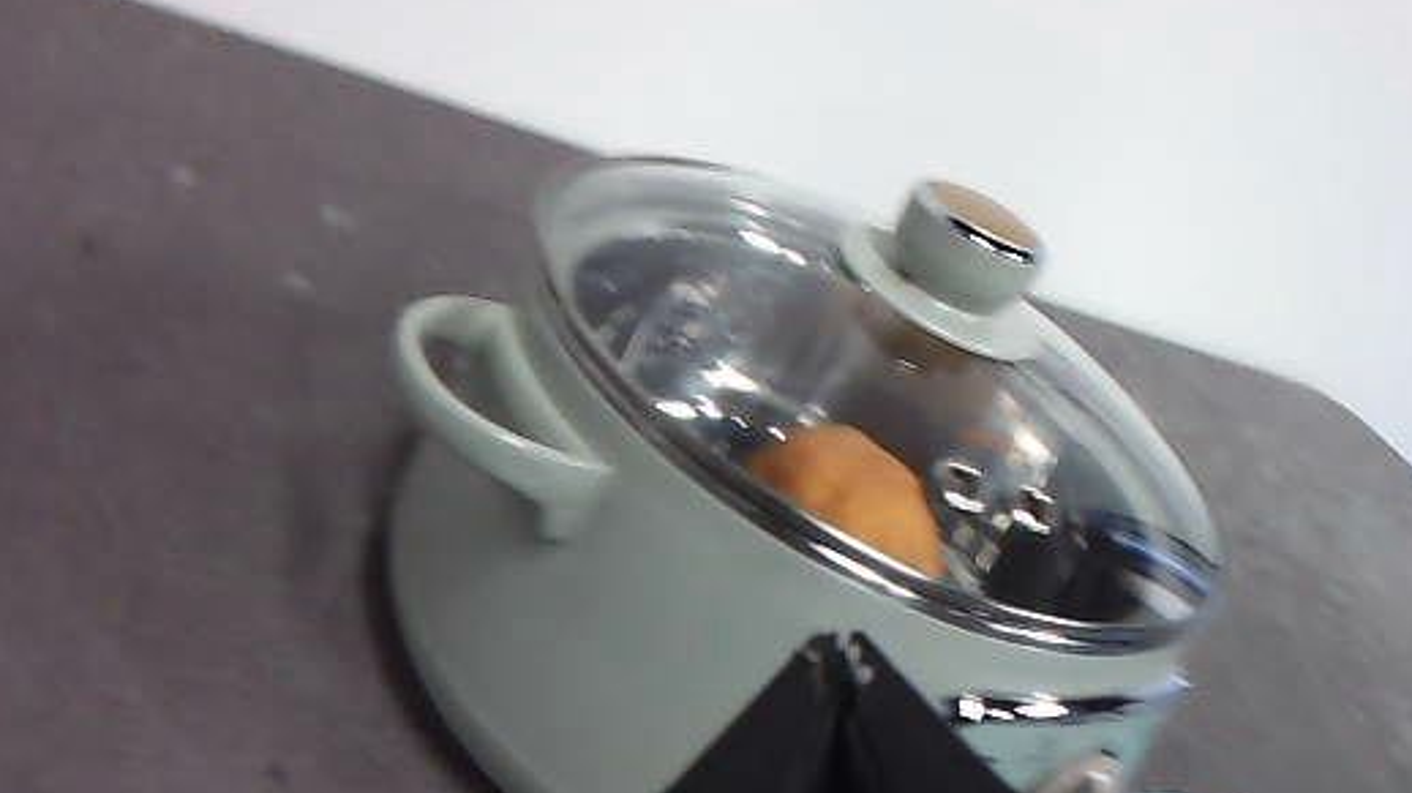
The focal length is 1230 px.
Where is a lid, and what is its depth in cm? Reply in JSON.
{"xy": [876, 437], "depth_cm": 40.8}
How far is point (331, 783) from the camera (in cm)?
34.1
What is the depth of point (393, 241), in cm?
60.6
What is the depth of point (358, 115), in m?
0.705
